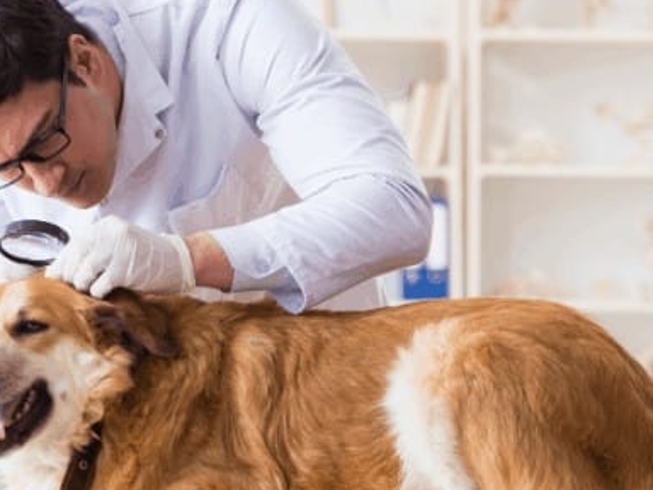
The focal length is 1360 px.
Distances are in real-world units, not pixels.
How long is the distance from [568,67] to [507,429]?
3701 mm

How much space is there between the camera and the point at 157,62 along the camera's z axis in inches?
73.8

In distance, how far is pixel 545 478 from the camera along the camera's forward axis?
1293mm

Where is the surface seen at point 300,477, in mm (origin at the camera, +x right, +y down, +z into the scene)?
(-27, 235, 1377)

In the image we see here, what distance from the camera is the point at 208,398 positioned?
55.1 inches

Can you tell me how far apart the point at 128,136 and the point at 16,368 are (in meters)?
0.50

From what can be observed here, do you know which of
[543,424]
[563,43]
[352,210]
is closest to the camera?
[543,424]

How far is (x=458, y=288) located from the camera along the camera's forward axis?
456 centimetres

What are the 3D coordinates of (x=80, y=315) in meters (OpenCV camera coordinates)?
(-0.25, 0.07, 1.40)

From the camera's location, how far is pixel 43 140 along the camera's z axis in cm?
164

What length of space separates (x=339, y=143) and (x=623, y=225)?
3328 millimetres

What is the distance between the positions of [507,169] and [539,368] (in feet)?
10.6

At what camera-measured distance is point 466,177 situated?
4.57 m

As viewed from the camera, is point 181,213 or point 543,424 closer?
point 543,424

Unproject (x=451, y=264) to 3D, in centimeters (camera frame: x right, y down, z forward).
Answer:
(41, 6, 451)

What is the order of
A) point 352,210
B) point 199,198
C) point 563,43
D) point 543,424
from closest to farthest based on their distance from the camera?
point 543,424 → point 352,210 → point 199,198 → point 563,43

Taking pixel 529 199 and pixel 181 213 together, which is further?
pixel 529 199

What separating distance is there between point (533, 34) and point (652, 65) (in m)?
0.59

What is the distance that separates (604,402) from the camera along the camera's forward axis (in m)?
1.35

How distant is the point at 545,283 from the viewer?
184 inches

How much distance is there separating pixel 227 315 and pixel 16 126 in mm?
367

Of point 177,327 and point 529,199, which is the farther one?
point 529,199

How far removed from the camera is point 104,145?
1.75 m
